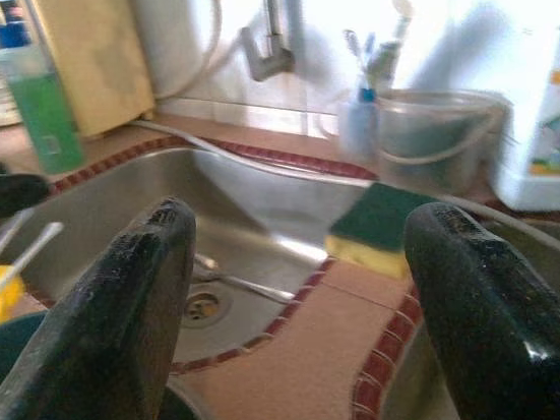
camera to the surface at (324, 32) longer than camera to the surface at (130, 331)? yes
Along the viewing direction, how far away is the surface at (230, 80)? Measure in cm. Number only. 64.6
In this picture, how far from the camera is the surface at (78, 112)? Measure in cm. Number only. 61.2
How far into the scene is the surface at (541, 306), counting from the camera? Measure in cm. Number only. 6.2
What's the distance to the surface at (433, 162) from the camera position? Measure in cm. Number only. 39.0
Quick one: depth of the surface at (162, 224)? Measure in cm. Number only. 8.2
